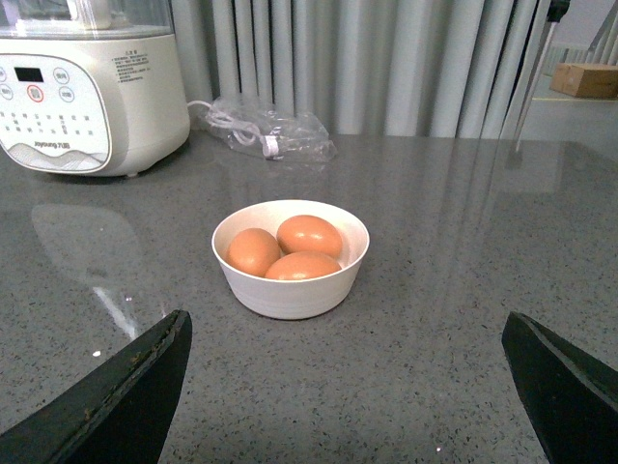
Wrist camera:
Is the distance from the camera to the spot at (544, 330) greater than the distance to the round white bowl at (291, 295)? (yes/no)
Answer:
No
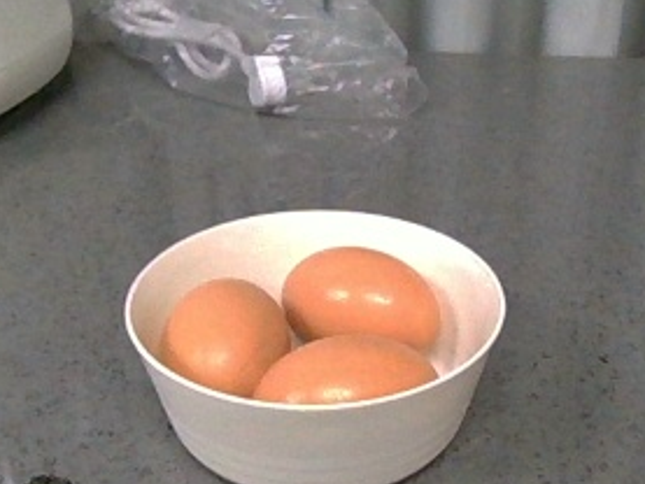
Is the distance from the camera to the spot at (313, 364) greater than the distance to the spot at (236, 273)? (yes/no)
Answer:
No
